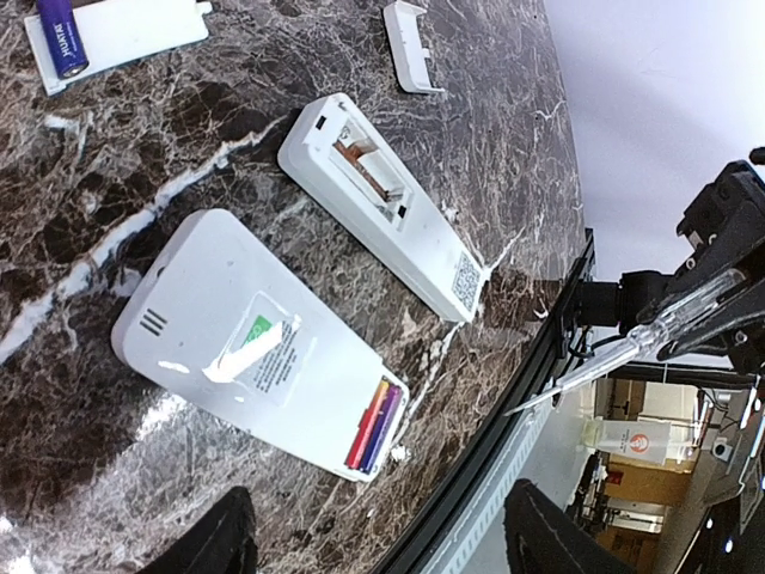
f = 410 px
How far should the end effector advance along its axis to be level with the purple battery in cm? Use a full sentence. Ignoring sideways offset, the purple battery is ahead of the fingertips along the gripper's axis by 3.5 centimeters.
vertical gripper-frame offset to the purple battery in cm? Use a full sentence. The tool-frame vertical offset from the gripper line to the purple battery comes out to 12.6 centimeters up.
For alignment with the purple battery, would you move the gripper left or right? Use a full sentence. To grasp the purple battery, the jaws have to slide left.
